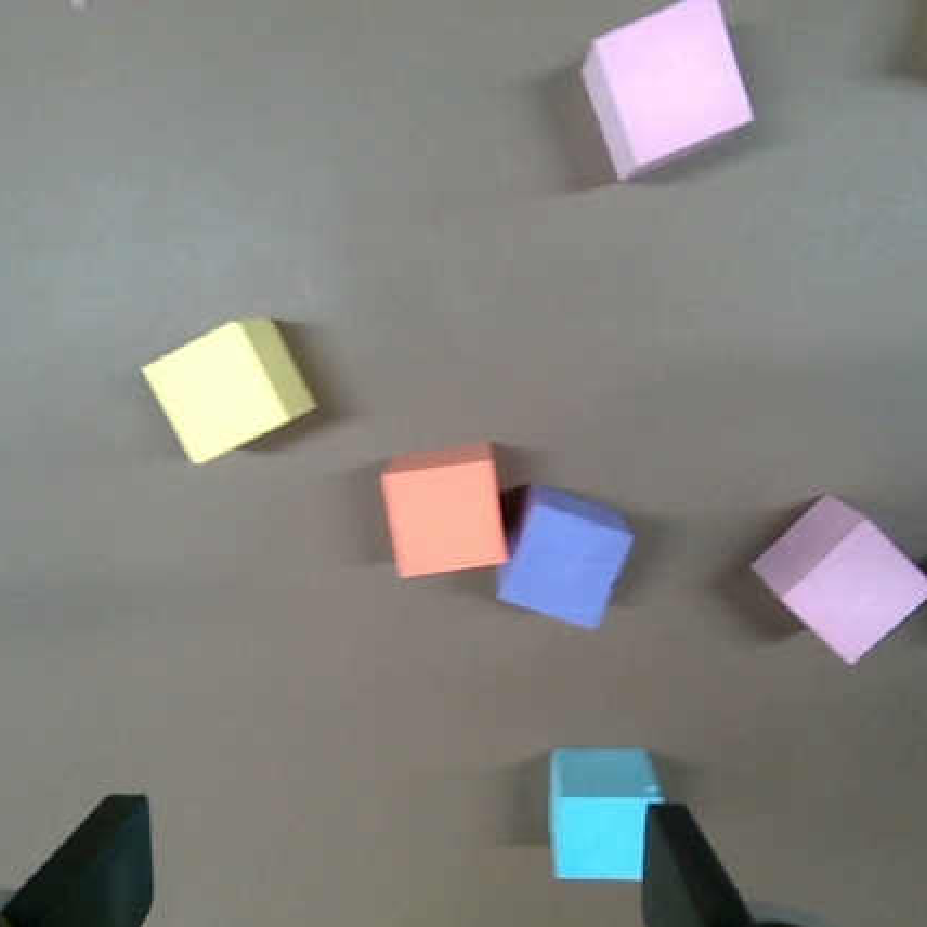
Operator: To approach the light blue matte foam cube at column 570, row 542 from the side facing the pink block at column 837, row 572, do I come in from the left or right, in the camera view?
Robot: right
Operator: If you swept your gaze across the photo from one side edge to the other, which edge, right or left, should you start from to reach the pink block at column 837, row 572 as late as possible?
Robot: left
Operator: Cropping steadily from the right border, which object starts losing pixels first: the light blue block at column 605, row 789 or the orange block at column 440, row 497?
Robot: the light blue block
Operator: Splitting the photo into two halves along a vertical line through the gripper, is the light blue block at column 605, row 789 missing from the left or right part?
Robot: left
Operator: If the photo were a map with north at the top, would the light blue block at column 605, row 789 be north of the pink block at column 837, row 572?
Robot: no
